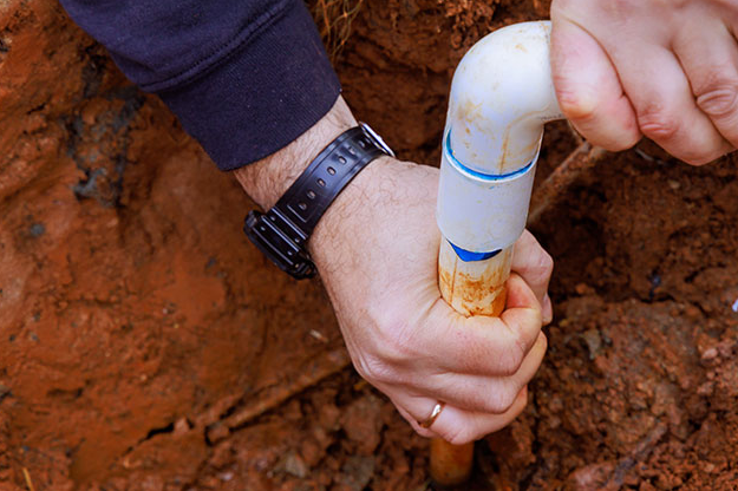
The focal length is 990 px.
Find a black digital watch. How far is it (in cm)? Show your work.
Position in the image: (312, 200)
Edge pixels: (267, 257), (370, 128)
Apparent size = sqrt((370 - 267)**2 + (257 - 128)**2) = 165 px
True size ~ 7.5 cm
Depth = focal length * true size / apparent size = 990 * 7.5 / 165 = 45.0 cm
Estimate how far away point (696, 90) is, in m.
0.315
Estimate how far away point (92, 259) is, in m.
0.533
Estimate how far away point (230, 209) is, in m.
0.571
